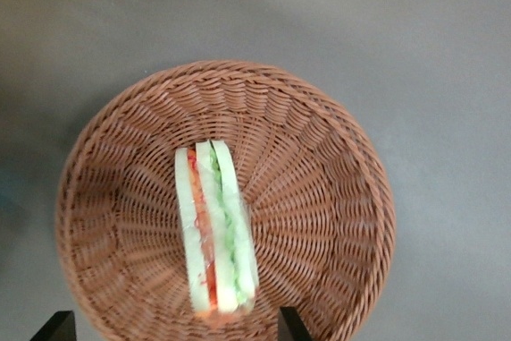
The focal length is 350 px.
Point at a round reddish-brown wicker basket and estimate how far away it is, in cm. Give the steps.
Position in the image: (332, 208)
Endpoints: (80, 303), (369, 140)
Span in the image = √((369 − 80)² + (303 − 140)²) = 332 px
True span ≈ 28.9 cm
Distance from the camera = focal length × true span ÷ span in the image = 350 × 28.9 ÷ 332 = 30.5 cm
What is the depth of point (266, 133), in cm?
32.2
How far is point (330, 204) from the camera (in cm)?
33.1
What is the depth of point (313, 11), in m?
0.316
